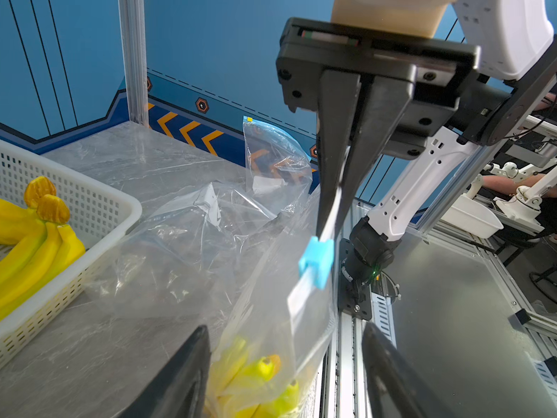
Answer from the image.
Which direction and how far sideways to align the fingertips with the banana at pixel (16, 286)? No need to be exact.
346 mm left, roughly.
How distant is the white basket at pixel (112, 206) from the gripper fingertips? No need to be exact.
I'd put it at 420 mm.
If I'm looking through this camera, how far away is the banana at pixel (16, 286)? No need to be exact.
Depth: 302 mm.
